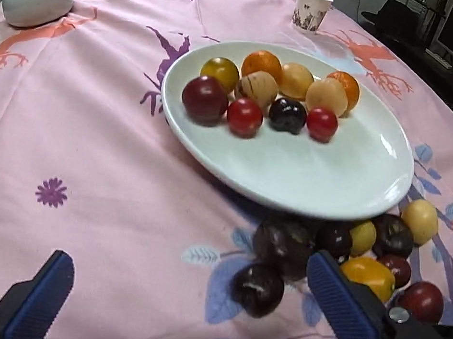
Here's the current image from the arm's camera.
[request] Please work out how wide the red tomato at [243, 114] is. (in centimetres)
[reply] I'd put it at 3.0 cm.
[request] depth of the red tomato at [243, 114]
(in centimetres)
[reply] I'd estimate 24.1 cm.
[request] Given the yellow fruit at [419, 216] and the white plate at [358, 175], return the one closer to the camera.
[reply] Closer: the yellow fruit
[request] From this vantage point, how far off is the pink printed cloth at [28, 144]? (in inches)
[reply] Estimated at 9.1 in.
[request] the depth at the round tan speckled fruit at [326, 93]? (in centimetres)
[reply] 26.4 cm or so.
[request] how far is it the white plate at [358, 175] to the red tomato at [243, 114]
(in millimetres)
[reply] Around 121 mm, point to point.
